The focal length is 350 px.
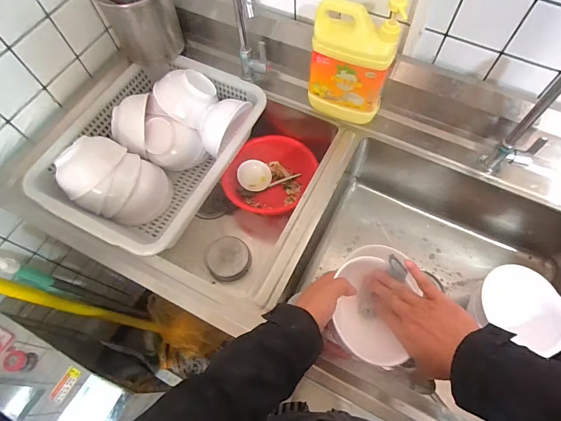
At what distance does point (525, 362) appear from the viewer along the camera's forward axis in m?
0.34

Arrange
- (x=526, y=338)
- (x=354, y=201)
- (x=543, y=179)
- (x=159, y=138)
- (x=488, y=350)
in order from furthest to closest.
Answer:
(x=354, y=201) → (x=159, y=138) → (x=543, y=179) → (x=526, y=338) → (x=488, y=350)

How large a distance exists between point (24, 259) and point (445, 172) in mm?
998

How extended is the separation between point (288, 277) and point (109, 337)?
45.40 inches

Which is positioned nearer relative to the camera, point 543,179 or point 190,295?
point 190,295

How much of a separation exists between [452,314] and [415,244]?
0.35m

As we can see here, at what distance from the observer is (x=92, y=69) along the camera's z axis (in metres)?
0.85

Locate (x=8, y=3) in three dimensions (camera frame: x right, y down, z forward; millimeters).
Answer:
(-485, -372, 634)

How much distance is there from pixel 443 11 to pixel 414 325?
20.68 inches

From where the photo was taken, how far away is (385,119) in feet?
2.47

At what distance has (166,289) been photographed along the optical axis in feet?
1.96

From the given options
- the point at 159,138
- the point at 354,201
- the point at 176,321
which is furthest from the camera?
the point at 176,321

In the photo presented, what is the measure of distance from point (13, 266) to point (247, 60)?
2.025ft

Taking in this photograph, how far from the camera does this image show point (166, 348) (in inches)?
51.89

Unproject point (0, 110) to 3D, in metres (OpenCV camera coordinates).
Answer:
(-0.552, -0.199, 0.705)

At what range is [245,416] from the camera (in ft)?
1.19

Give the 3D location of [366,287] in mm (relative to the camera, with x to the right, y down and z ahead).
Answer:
(138, 122, 555)

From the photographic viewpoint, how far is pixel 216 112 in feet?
2.44

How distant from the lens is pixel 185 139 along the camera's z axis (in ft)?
2.62

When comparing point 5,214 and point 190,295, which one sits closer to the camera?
point 190,295

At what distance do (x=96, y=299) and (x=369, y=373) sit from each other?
2.452 feet

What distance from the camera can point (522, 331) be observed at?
0.59 m
